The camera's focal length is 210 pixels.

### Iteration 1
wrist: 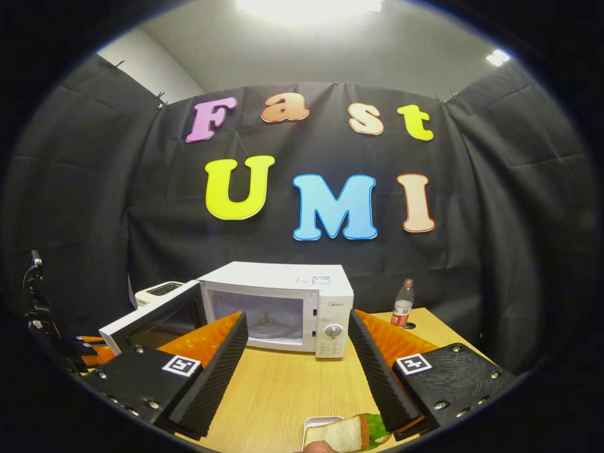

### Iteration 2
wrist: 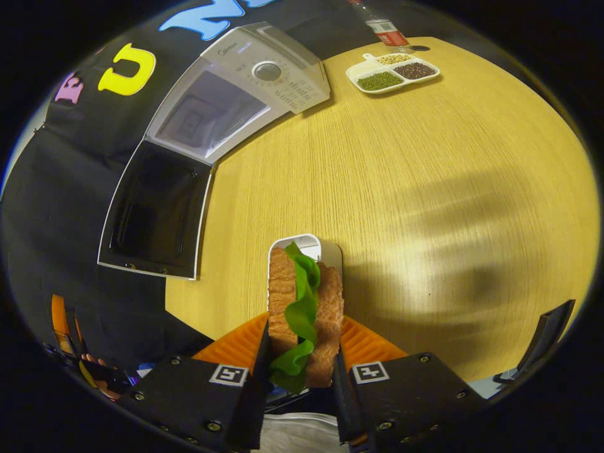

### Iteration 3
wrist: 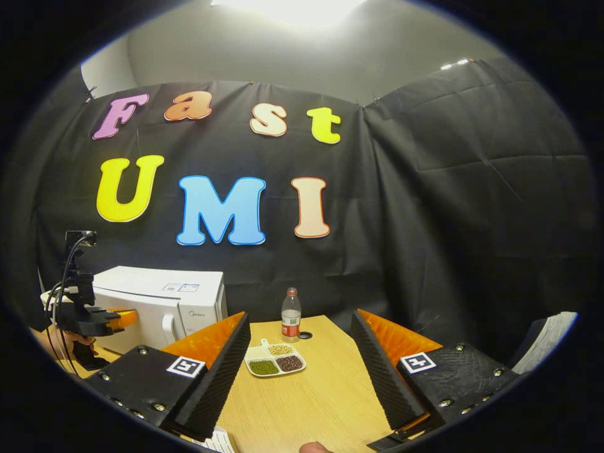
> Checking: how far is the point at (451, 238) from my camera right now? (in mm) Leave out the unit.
623
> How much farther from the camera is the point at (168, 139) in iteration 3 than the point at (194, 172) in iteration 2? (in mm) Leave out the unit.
189
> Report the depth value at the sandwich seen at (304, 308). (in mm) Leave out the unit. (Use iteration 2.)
97
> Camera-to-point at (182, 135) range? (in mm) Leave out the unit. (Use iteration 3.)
689
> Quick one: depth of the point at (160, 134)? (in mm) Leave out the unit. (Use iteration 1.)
878
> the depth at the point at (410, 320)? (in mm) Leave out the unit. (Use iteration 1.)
626
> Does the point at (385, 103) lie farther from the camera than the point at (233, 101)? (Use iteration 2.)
No
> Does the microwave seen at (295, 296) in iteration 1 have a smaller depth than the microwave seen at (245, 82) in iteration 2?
No
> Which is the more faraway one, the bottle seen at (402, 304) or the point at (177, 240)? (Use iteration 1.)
point at (177, 240)
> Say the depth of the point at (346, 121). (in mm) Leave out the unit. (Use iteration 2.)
273
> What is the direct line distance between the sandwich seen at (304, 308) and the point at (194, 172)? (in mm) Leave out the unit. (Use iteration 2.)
522
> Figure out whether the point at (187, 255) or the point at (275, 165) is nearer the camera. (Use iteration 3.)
point at (187, 255)
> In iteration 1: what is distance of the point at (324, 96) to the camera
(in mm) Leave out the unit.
864
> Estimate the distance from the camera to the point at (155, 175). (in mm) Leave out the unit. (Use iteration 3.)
638
